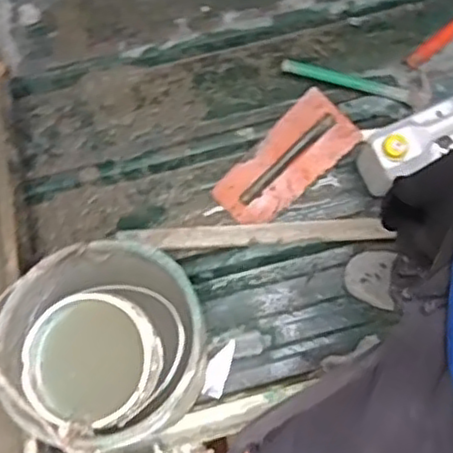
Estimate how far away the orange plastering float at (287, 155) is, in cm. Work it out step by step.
Endpoints: (231, 218), (339, 110)
Physical size ≈ 31.9 cm
Size in pixels = √((339 − 231)² + (218 − 110)²) = 153 px
Focal length ≈ 670 px
Depth = focal length × physical size ÷ size in pixels = 670 × 31.9 ÷ 153 = 139.7 cm
